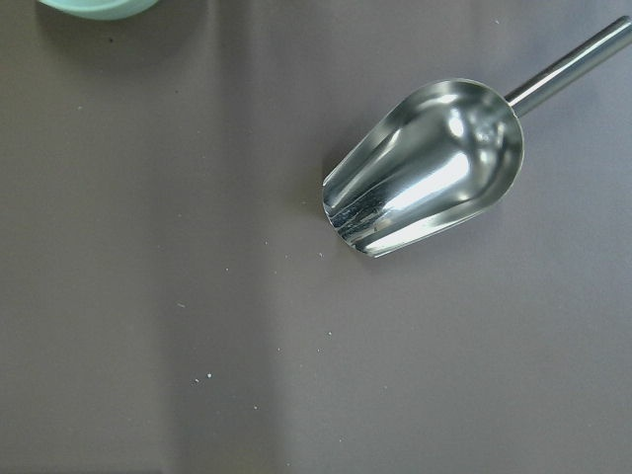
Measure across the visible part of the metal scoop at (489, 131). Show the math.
Real size: about 8.0 cm
Opposite edges: (446, 80), (520, 168)
Size in pixels = sqrt((520 - 446)^2 + (168 - 80)^2) = 115 px
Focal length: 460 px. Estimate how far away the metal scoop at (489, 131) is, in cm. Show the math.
Depth = focal length * real size / size in pixels = 460 * 8.0 / 115 = 32.0 cm
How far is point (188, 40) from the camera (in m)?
0.36
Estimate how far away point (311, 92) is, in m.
0.36
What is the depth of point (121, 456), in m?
0.37
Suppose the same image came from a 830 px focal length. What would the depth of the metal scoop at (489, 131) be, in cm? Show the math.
Depth = focal length * real size / size in pixels = 830 * 8.0 / 115 = 57.7 cm
